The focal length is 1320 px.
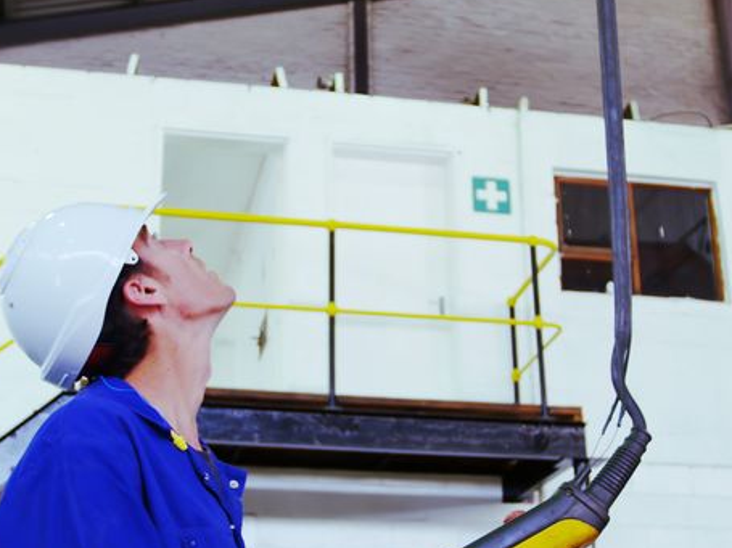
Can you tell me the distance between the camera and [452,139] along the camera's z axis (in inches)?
407

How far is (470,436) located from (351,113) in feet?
10.5

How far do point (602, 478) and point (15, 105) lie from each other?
8229mm

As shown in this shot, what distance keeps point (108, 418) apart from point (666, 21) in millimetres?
16248

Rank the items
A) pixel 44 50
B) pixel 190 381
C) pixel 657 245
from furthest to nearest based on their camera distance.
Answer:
pixel 44 50, pixel 657 245, pixel 190 381

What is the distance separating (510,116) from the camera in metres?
10.6

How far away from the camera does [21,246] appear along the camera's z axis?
228cm

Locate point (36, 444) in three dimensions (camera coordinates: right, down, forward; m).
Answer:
(-0.47, 0.24, 1.87)

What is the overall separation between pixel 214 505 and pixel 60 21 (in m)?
13.3

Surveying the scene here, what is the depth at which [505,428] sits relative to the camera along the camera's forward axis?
817 centimetres

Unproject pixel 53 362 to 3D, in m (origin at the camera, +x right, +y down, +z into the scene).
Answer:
(-0.51, 0.15, 2.16)

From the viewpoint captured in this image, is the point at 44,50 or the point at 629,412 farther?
the point at 44,50

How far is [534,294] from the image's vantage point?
902 centimetres

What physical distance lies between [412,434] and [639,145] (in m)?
3.85

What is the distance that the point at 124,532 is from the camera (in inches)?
67.8

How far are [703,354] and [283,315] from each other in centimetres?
316

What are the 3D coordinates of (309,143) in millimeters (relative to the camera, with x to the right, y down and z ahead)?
(-428, -988, 10040)

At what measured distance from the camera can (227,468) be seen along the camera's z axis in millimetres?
2207

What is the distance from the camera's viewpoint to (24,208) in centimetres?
932

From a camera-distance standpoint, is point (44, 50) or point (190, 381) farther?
point (44, 50)

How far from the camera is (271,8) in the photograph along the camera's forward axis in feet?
50.2

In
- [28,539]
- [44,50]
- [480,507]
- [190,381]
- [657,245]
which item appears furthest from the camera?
[44,50]
